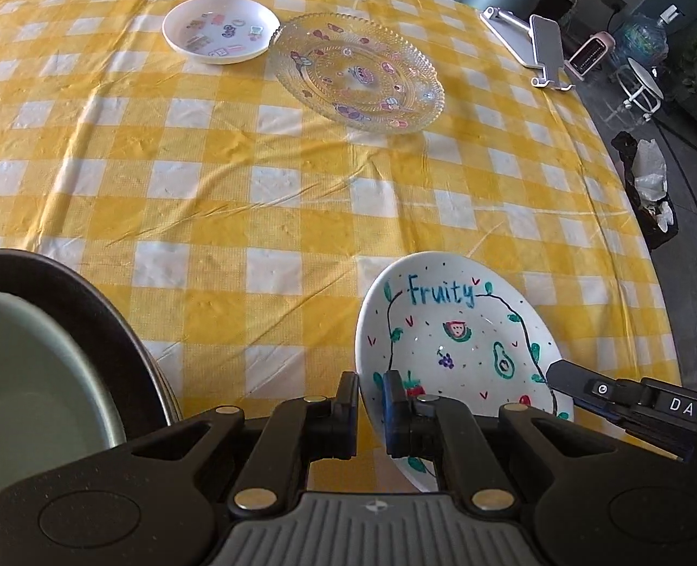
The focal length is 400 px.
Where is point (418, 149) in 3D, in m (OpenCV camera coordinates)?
(0.053, -0.102, 0.294)

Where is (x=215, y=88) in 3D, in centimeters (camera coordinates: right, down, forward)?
(-9.8, -14.1, 26.0)

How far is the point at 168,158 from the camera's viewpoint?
0.229 meters

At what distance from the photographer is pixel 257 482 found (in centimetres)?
6.5

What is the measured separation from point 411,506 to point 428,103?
31.3 centimetres

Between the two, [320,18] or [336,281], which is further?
[320,18]

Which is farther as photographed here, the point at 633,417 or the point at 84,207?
the point at 84,207

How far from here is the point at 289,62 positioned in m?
0.274

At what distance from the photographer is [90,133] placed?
0.711 feet

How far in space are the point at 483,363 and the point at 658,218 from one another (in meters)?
0.905

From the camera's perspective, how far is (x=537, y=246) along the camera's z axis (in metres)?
0.297

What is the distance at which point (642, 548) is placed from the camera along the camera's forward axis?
0.037 meters

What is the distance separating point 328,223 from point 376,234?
31 mm

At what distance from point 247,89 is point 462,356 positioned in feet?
0.768

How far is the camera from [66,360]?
0.328 ft

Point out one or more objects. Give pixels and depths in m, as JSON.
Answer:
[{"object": "yellow checked tablecloth", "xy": [264, 183], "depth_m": 0.242}, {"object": "small white stickered bowl", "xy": [220, 30], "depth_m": 0.279}]

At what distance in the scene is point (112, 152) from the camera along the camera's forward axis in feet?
0.716

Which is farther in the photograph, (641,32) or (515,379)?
(641,32)
